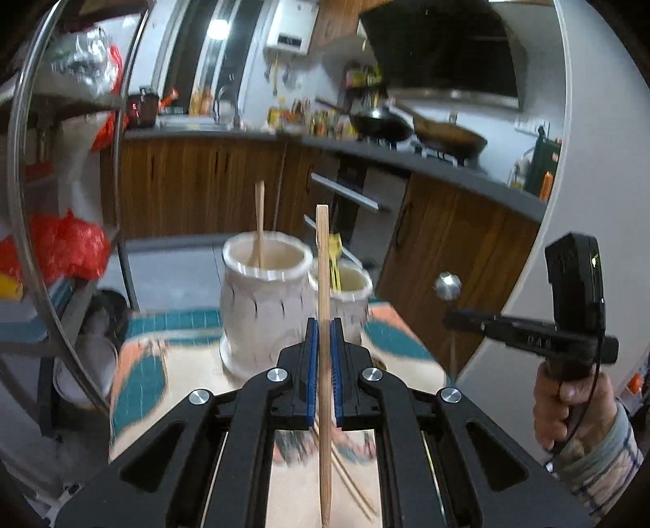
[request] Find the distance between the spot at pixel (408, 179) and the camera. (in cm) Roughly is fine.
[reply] The camera is 68 cm from the spot at pixel (408, 179).
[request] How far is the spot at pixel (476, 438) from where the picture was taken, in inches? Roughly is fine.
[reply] Approximately 2 in.
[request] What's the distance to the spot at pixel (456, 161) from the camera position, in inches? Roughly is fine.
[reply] Estimated at 33 in.
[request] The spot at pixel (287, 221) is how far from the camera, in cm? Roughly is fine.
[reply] 152 cm.
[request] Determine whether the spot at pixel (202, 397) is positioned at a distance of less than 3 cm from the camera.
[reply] no
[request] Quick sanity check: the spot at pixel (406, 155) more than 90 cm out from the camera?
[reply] no
